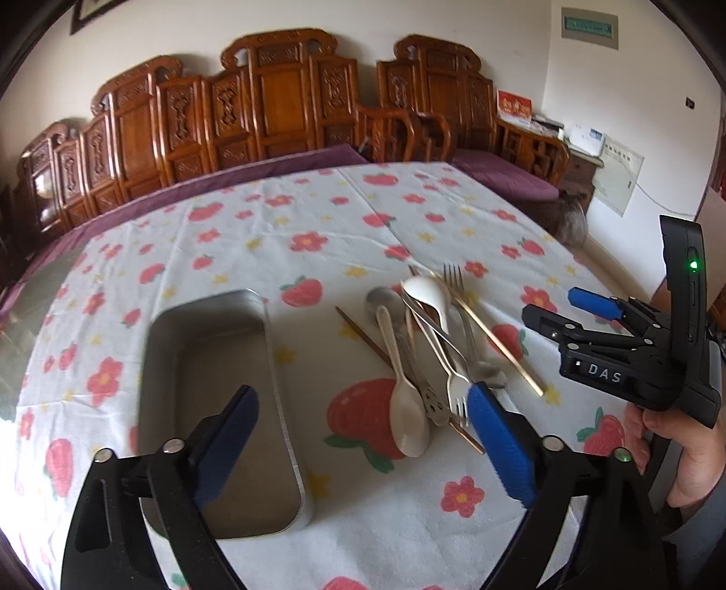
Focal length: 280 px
The range from the camera to the metal tray seen at (x=217, y=328) is 266 millimeters.
Out of the tabletop seen at (x=318, y=218) and pixel (x=327, y=159), closest to the camera is the tabletop seen at (x=318, y=218).
The depth at pixel (x=552, y=142) is 954 millimeters.
Pixel (x=567, y=210) sits 1325 millimeters from the camera.
